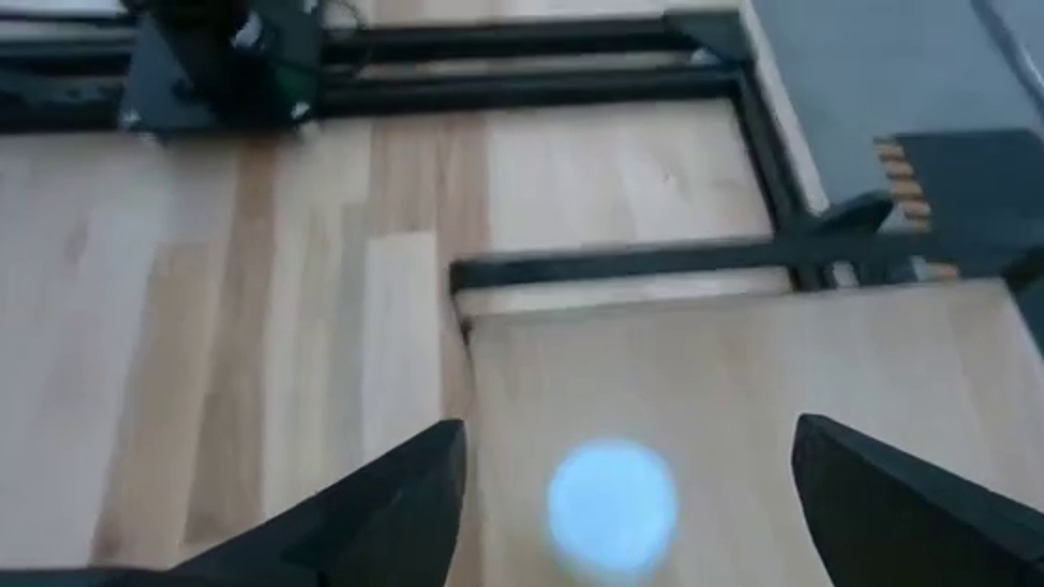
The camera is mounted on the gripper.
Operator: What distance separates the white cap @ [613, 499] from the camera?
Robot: Around 12.2 centimeters.
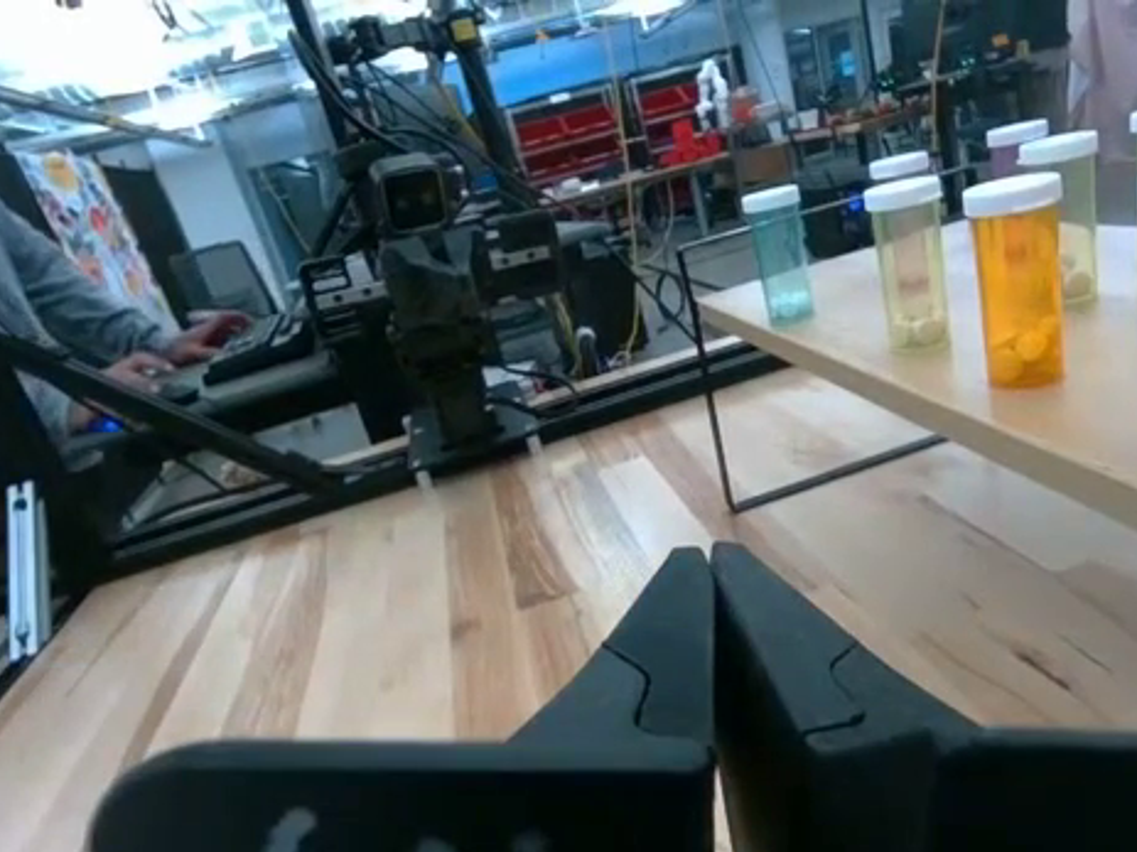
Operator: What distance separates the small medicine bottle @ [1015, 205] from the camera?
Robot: Around 23.3 centimeters.
